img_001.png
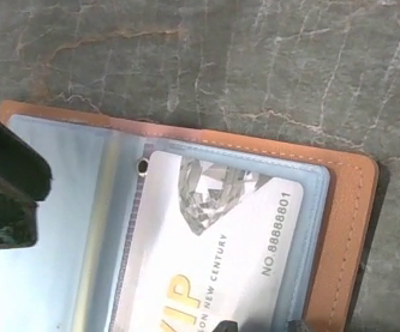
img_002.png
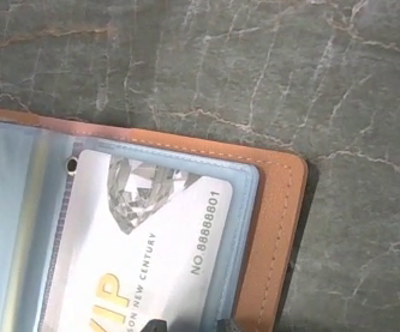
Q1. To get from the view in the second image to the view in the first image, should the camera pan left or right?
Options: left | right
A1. left

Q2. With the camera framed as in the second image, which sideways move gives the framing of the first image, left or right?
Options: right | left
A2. left

